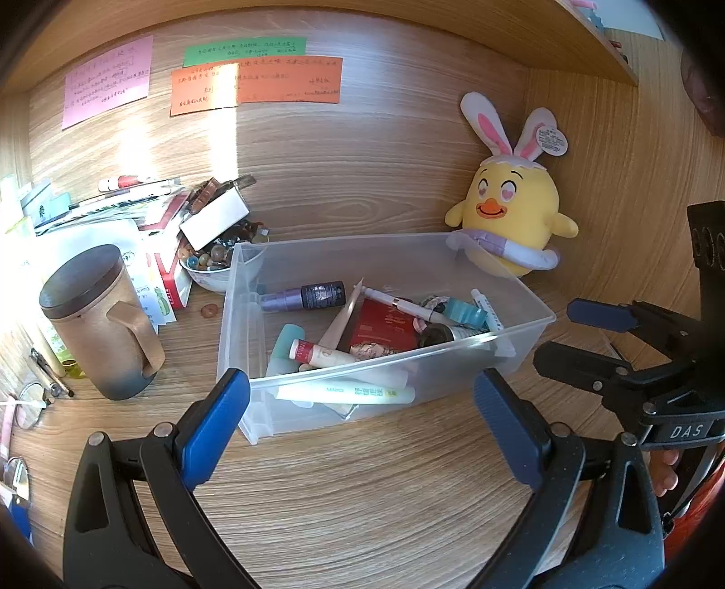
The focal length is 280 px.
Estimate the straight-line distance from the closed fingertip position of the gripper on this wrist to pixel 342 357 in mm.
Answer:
59

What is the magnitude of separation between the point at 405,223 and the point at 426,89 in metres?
0.213

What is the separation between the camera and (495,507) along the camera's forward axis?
0.452 feet

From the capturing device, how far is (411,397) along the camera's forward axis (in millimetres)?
196

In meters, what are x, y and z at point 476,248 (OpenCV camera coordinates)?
(0.130, -0.052, 0.293)

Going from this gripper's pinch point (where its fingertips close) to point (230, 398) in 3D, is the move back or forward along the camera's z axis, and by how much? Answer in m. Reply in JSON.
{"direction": "back", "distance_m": 0.041}

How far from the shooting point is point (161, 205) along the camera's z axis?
0.663 feet

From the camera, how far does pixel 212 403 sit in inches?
3.14

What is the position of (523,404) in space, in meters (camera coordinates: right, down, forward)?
(0.055, 0.037, 0.078)

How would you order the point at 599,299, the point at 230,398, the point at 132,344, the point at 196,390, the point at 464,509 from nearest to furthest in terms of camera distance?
the point at 230,398, the point at 464,509, the point at 132,344, the point at 196,390, the point at 599,299

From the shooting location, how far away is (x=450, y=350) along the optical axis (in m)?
0.166

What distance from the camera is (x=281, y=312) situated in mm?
285

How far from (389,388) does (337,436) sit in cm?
5.6

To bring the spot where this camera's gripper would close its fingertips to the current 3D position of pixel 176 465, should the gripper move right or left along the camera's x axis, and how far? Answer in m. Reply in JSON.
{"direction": "left", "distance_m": 0.052}

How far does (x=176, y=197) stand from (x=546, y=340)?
1.512ft

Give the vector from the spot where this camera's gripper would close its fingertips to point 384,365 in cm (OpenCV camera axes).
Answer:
(1.3, 0.6, 2.3)

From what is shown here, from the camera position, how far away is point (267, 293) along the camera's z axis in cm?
28.5

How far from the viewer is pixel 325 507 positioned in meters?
0.141

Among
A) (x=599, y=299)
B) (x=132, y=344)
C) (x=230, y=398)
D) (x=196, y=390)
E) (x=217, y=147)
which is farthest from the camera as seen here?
(x=599, y=299)

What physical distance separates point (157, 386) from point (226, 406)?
0.180 meters

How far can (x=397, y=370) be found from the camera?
162 millimetres

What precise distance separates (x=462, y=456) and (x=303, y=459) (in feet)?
0.387

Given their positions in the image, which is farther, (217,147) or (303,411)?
(217,147)

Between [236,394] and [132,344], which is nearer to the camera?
[236,394]

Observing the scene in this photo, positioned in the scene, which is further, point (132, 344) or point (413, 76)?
point (413, 76)

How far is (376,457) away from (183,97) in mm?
411

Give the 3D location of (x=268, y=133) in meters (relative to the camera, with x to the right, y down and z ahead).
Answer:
(-0.113, -0.194, 0.284)
